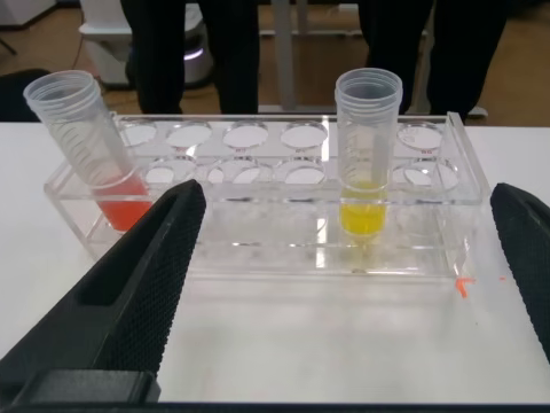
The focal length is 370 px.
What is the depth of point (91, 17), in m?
1.74
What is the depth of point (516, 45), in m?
2.23
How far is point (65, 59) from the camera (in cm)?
223.2
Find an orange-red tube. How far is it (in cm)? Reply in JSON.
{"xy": [87, 137], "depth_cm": 18.5}
